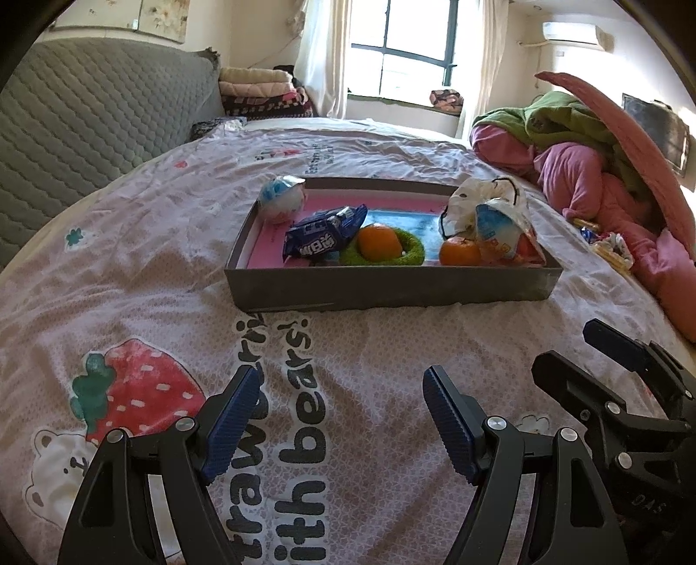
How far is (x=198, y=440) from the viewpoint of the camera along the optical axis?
6.4 centimetres

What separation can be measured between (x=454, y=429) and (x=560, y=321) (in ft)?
0.645

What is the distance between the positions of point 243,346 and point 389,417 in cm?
9.6

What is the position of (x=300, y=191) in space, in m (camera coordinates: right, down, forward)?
(-0.047, -0.115, 0.270)

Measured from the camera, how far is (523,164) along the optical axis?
702 millimetres

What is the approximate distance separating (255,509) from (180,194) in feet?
1.373

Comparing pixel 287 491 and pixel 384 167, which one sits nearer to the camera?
pixel 287 491

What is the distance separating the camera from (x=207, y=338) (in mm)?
159

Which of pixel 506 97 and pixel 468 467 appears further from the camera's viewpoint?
pixel 506 97

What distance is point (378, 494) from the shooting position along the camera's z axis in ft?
0.334

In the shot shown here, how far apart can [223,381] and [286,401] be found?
0.037 meters

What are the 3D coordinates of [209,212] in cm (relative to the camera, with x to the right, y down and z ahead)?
(-16.6, -10.6, 29.1)

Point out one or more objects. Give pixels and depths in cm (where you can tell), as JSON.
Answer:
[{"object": "fuzzy green ring", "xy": [413, 251]}, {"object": "shallow grey cardboard tray", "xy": [391, 288], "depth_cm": 18.9}, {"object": "round blue-and-white wrapped ball", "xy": [282, 200], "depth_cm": 25.4}, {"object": "white knotted plastic bag", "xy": [473, 200]}, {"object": "pink printed bedsheet", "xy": [391, 339], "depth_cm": 17.3}, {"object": "blue crinkled snack packet", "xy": [324, 234], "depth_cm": 21.0}]

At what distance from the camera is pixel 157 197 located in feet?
1.102

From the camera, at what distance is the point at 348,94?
7.188 ft

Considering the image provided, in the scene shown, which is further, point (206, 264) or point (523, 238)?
point (206, 264)

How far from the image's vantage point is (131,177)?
440 millimetres

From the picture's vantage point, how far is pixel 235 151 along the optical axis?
1.776ft
